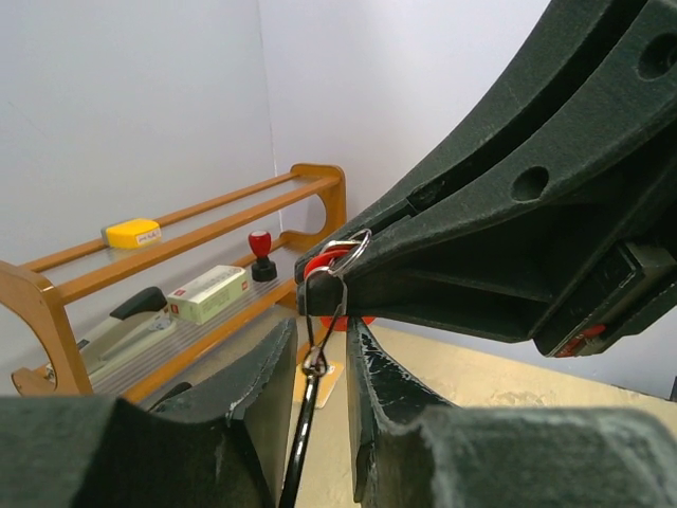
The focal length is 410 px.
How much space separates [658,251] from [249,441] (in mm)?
108

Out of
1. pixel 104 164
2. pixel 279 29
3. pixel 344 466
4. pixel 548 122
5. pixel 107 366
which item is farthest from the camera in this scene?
pixel 279 29

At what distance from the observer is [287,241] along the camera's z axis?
0.814 m

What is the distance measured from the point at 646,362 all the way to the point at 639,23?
717 mm

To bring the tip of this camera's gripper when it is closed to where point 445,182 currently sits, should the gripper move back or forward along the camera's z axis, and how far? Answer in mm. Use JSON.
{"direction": "back", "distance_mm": 31}

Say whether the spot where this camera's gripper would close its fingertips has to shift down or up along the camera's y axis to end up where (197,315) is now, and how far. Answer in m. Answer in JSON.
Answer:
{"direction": "down", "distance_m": 0.052}

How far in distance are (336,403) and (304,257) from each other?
1.719ft

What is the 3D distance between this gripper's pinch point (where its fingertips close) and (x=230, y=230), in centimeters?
37.3

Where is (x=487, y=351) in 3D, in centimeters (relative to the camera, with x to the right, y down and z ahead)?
(25.1, 16.5, 71.8)

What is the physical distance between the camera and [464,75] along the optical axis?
0.610 meters

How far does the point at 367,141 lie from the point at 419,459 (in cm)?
72.6

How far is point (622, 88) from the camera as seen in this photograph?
0.266 ft

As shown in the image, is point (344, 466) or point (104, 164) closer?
point (344, 466)

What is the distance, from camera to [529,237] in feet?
0.402

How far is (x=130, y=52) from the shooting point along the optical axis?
55.6 centimetres

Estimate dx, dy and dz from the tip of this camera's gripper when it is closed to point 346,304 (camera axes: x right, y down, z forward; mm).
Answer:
(9, -10, -14)

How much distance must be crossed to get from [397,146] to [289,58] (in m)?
0.262

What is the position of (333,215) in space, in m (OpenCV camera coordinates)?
(-0.018, -0.075, 0.734)

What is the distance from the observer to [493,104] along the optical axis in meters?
0.111

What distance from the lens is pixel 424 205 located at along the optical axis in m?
0.122

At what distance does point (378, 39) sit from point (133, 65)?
0.368 m

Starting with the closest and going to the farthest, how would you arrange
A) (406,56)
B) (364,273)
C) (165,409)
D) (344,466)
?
(165,409) < (364,273) < (344,466) < (406,56)

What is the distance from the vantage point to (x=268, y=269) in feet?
2.165

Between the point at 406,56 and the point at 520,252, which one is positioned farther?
the point at 406,56

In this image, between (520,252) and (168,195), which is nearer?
(520,252)

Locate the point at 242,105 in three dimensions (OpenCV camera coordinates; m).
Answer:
(-0.185, -0.279, 0.751)

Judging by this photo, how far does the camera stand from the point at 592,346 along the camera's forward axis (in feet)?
0.414
